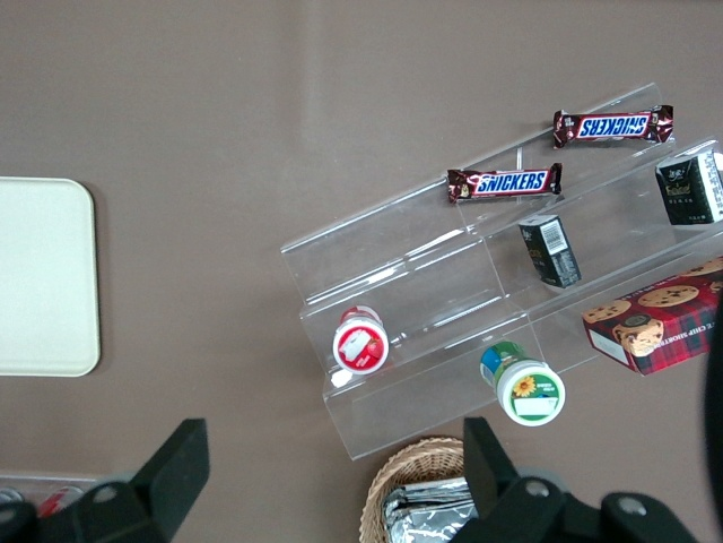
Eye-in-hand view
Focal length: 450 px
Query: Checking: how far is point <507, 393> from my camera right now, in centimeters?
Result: approximately 34.7cm
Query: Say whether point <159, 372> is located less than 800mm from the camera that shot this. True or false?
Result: true
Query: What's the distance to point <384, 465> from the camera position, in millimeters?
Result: approximately 597mm
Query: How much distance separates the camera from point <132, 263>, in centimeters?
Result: approximately 57.7cm
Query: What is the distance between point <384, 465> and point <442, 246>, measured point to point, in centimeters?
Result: approximately 30.0cm
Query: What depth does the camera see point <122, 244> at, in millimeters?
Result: approximately 575mm
